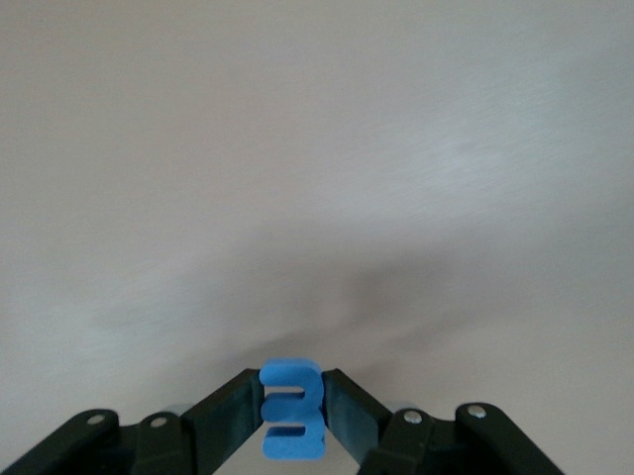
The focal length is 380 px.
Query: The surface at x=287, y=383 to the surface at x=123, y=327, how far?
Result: 14.1 cm
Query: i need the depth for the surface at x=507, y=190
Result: 19.4 cm
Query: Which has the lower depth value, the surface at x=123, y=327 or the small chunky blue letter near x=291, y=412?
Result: the small chunky blue letter near x=291, y=412
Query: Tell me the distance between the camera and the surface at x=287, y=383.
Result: 14.0 cm
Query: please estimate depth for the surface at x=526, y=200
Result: 19.3 cm
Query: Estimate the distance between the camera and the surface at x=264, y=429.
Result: 21.6 cm
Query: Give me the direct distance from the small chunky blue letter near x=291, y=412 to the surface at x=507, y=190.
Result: 14.8 cm
